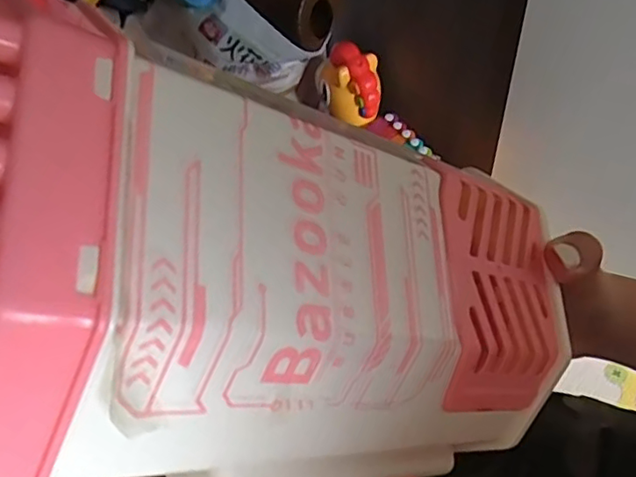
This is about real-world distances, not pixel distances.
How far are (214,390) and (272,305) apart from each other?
0.02 m

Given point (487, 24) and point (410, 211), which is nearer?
point (410, 211)

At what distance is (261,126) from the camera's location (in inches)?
6.06

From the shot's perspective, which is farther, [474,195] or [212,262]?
[474,195]

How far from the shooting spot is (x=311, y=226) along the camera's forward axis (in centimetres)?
15.6

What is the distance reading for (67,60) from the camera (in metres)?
0.12

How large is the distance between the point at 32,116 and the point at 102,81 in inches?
0.67

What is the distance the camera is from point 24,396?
112 mm

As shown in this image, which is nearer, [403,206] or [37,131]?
[37,131]

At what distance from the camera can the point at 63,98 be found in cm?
12.0

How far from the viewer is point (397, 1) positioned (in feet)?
2.73

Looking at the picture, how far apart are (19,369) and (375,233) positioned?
0.10m

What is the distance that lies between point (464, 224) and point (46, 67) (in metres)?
0.14

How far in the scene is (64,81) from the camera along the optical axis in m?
0.12

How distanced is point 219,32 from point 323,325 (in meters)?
0.60

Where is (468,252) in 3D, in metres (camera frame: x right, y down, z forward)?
(0.052, 0.005, 0.200)

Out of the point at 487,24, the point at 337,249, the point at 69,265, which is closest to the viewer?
the point at 69,265

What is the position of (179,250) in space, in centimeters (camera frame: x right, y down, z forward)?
(-3.0, 0.3, 12.8)

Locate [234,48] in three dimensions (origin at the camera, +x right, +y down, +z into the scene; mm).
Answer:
(-96, -220, 687)

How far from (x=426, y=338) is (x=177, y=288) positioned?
8.0 centimetres

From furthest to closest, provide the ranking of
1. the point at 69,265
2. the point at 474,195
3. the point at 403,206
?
the point at 474,195
the point at 403,206
the point at 69,265

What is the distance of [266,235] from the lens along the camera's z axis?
0.14m

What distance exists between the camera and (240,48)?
2.250 feet
